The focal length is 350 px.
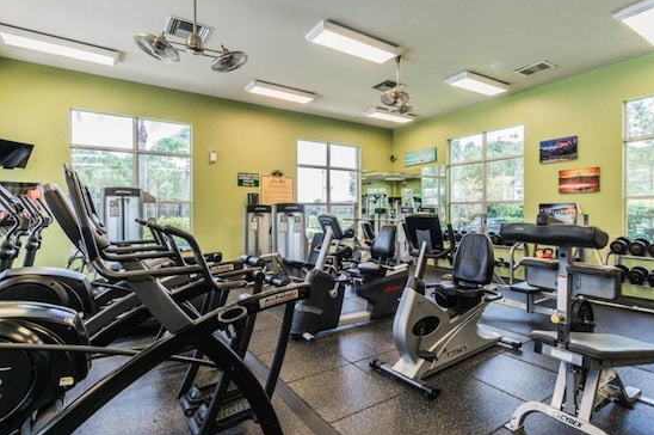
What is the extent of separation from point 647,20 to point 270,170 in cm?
649

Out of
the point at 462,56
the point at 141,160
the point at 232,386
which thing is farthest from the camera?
the point at 141,160

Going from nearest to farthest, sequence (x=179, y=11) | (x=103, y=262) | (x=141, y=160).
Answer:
1. (x=103, y=262)
2. (x=179, y=11)
3. (x=141, y=160)

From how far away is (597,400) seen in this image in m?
2.15

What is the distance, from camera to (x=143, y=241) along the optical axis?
91.9 inches

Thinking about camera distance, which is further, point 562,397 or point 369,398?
point 369,398

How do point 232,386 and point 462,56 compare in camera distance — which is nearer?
point 232,386

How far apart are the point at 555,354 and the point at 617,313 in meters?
3.64

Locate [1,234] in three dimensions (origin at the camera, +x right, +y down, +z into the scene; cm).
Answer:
(-310, 17, 350)

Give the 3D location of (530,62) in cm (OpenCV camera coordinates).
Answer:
(323, -245, 542)

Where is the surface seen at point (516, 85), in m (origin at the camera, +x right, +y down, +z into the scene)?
(3.56, -2.47, 6.43)

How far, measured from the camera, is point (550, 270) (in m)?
2.83

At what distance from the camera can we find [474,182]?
771 centimetres

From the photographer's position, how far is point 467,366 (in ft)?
9.72

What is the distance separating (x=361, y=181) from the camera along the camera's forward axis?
367 inches

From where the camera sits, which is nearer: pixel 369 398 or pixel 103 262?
pixel 103 262

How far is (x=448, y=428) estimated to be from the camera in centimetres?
213

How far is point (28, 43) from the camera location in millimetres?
4856

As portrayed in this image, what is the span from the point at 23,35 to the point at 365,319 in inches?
219

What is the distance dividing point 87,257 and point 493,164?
7504 mm

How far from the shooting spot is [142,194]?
5873mm

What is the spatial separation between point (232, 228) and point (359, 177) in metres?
3.66

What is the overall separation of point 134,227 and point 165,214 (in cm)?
99
